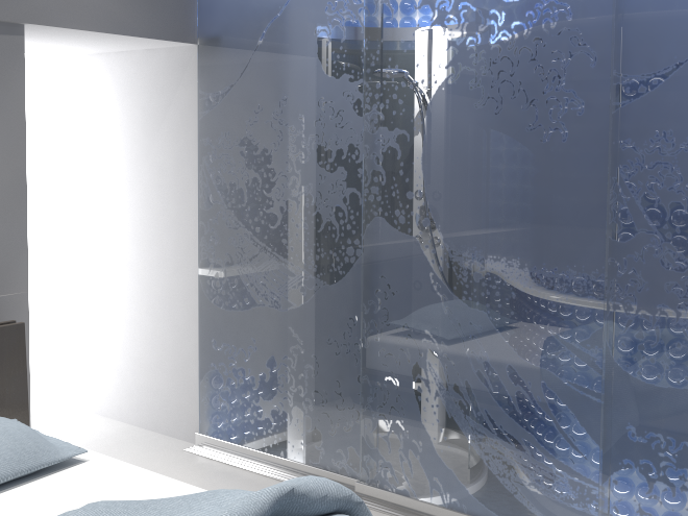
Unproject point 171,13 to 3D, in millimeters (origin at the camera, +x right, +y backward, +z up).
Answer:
(-815, -4296, 1157)

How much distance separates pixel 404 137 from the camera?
3.71m

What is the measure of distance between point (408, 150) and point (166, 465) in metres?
1.92

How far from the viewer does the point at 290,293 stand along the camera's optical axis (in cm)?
420

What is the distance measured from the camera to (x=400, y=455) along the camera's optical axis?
3.87m

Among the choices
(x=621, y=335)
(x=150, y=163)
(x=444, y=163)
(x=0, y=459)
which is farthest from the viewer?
(x=150, y=163)

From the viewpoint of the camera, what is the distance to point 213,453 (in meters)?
4.56

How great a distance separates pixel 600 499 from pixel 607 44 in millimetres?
1594

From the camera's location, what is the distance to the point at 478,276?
3566 millimetres

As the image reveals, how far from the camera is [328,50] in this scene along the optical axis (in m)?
3.93

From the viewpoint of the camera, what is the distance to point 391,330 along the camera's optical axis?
3842 millimetres

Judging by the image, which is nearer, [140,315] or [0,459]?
[0,459]

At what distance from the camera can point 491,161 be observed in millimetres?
3482

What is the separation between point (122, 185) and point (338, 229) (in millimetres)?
1489

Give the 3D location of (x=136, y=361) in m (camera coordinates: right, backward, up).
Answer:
(-1.11, -4.95, -0.55)

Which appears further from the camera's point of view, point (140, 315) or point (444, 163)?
point (140, 315)

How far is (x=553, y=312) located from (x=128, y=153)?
250 cm

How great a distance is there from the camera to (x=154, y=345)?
484cm

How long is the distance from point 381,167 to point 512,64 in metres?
0.71

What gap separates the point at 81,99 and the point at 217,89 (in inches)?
42.7

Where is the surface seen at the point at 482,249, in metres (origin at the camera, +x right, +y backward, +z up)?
(0.53, -3.54, 0.03)

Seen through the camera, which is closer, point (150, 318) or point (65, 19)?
point (65, 19)

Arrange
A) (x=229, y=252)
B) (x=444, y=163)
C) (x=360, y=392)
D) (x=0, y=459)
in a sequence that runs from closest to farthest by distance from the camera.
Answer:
(x=0, y=459) < (x=444, y=163) < (x=360, y=392) < (x=229, y=252)
